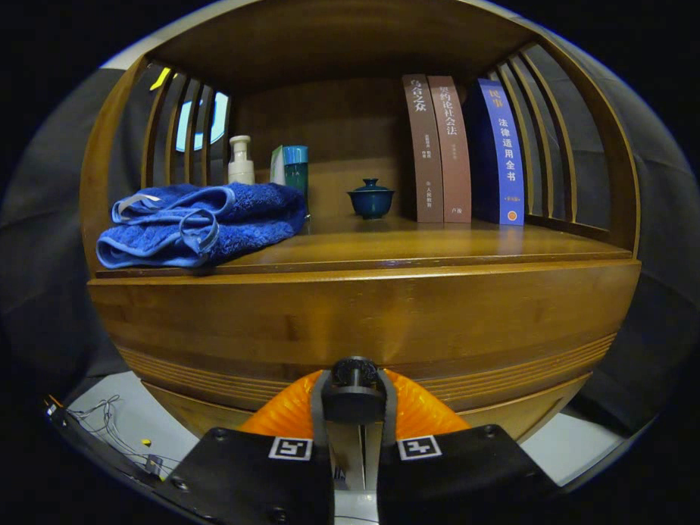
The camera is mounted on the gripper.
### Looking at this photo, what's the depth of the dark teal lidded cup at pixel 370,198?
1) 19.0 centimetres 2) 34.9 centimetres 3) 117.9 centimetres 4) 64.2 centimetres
2

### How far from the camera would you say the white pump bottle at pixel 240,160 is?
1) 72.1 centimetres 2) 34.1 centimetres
2

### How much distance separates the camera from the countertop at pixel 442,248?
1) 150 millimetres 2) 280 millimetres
1

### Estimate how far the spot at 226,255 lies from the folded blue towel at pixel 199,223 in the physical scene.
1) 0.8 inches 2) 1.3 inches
2

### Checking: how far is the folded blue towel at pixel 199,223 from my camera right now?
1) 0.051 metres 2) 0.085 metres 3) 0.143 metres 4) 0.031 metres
3

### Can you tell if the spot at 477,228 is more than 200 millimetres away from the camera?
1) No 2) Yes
2

